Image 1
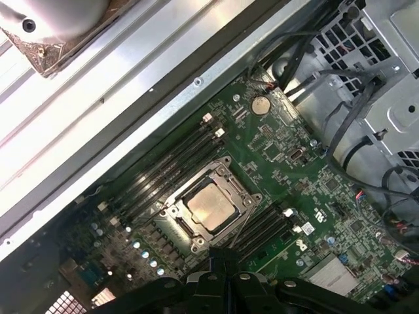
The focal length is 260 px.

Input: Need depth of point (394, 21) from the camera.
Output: 20.8cm
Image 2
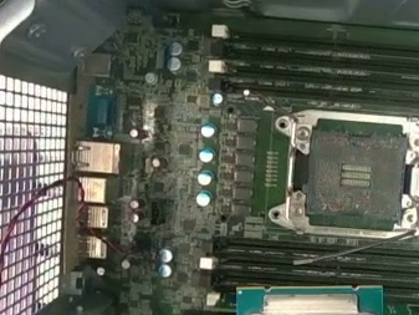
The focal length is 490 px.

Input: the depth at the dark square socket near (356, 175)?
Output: 29.4cm
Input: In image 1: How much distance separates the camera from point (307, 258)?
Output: 30.6cm
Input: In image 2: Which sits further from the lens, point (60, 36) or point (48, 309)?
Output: point (48, 309)
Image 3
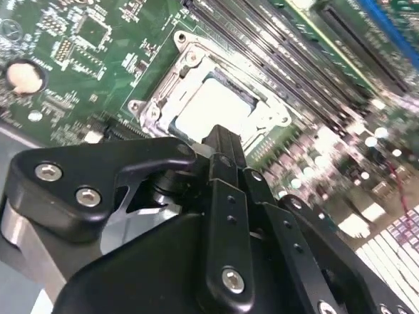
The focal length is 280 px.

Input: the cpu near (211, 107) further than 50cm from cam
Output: no
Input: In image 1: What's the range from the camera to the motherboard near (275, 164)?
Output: 29.7cm
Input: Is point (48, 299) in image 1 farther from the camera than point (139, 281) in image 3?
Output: yes
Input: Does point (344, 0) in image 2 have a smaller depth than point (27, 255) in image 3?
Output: no
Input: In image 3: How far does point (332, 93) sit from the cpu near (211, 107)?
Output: 8.9cm
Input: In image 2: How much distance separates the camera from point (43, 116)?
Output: 25.3cm
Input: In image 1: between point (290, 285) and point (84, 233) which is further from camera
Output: point (84, 233)
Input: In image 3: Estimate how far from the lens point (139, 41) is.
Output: 17.8cm
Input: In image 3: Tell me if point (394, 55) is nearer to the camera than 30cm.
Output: yes
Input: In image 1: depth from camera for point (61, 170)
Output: 14.0cm
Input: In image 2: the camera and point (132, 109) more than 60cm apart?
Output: no
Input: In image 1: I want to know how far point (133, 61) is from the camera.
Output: 30.8cm
